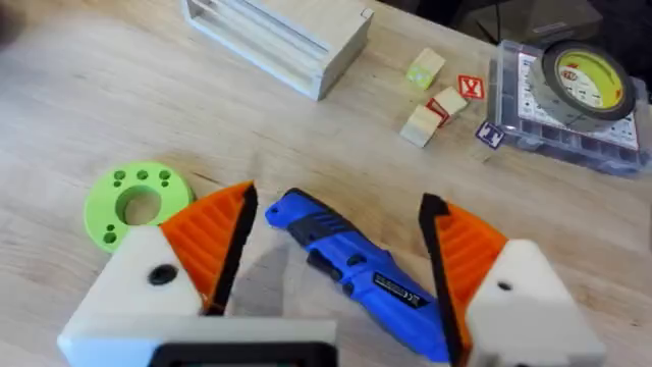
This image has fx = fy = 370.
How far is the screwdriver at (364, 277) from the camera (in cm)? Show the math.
Physical size ≈ 5.2 cm
Edges: (348, 296), (387, 251)
Size in the image = √((387 - 348)² + (296 - 251)²) = 60 px
Depth = focal length · physical size / size in the image = 370 · 5.2 / 60 = 32.1 cm
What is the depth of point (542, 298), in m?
0.143
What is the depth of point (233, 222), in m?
0.175
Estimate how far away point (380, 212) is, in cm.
38.1
